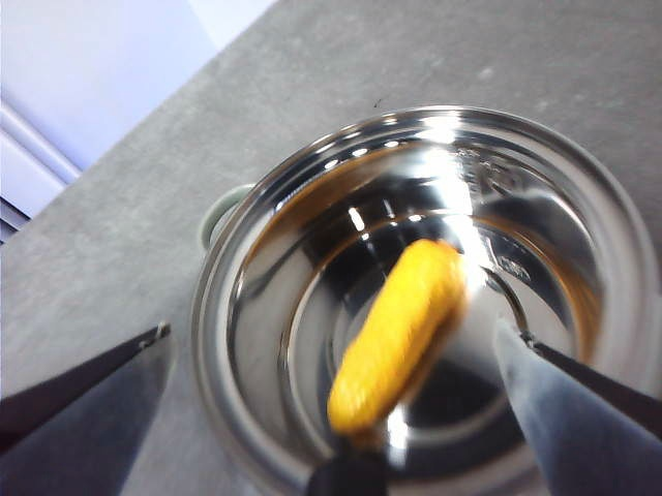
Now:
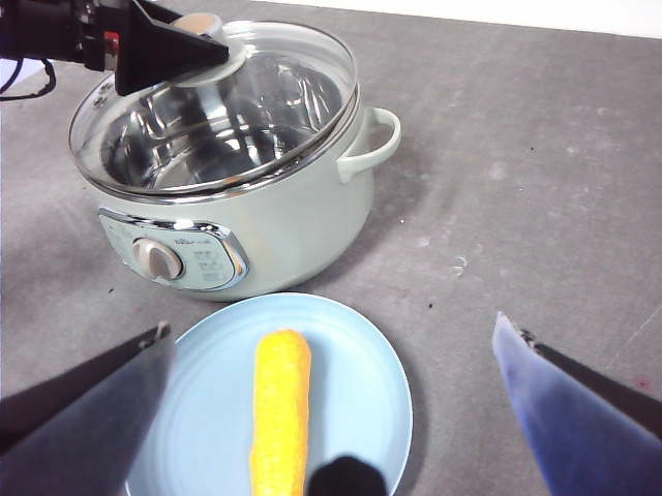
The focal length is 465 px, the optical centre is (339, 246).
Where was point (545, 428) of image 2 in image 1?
on the gripper
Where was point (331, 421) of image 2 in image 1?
out of view
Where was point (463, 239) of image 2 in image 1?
out of view
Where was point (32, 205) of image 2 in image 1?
[175, 280]
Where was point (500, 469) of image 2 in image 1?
out of view
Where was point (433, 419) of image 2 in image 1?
out of view
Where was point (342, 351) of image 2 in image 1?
out of view
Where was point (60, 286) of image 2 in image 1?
[195, 417]
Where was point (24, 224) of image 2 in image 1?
[166, 308]
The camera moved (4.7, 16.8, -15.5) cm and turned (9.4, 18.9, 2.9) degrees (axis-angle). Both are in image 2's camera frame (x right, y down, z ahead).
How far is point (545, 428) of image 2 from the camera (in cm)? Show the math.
Same point in image 1: it moves with the camera, so can't triangulate
Depth by eye ≈ 10.8 cm
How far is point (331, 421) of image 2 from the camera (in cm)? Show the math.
Same point in image 1: out of view, so can't triangulate
Depth by eye ≈ 33.6 cm
